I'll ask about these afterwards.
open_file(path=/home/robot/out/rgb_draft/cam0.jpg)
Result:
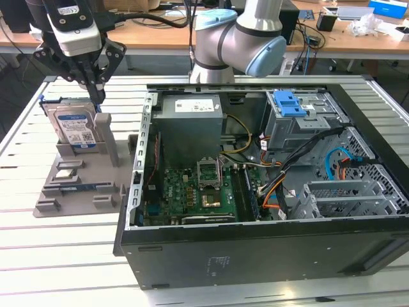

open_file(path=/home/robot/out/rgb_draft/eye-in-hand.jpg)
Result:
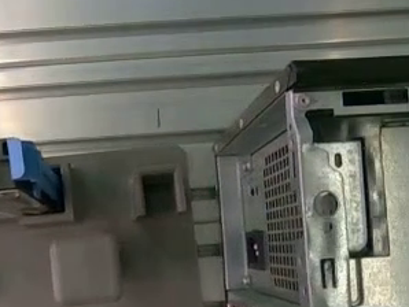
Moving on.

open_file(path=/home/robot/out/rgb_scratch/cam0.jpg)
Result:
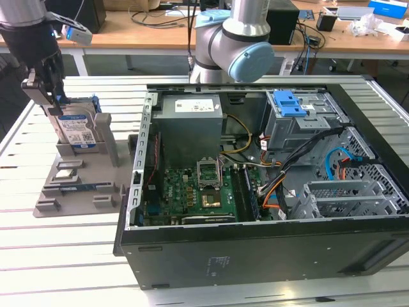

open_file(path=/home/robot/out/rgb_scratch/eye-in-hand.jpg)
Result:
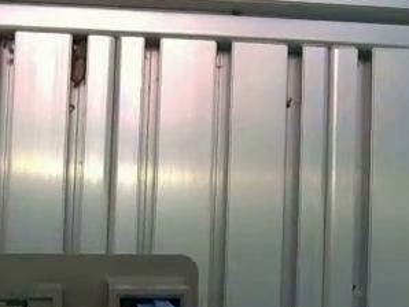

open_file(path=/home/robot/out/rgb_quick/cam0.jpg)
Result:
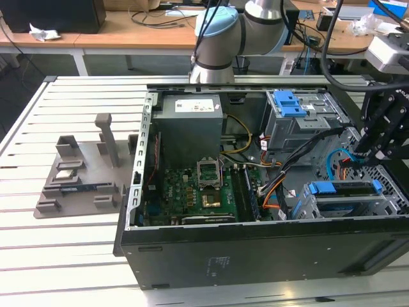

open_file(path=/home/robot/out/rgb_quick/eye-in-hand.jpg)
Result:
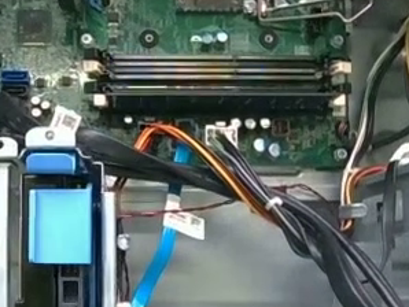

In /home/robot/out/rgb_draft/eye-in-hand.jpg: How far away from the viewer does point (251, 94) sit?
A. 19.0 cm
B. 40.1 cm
B.
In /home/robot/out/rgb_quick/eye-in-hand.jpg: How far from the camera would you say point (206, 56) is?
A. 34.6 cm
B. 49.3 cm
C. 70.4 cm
A.
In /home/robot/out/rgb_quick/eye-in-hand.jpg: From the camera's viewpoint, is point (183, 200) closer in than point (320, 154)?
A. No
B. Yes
B.
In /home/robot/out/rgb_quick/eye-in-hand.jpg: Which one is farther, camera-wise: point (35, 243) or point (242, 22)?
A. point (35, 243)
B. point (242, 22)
B.
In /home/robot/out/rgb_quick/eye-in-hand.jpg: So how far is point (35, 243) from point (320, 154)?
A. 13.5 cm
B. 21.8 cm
B.
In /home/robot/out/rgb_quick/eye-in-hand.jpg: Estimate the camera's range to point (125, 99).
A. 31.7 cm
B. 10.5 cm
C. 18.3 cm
A.
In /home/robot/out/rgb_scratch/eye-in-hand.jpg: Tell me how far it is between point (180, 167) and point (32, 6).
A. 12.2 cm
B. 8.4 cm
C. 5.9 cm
A.
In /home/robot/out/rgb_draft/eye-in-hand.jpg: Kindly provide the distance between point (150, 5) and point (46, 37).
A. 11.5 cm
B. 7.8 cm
B.
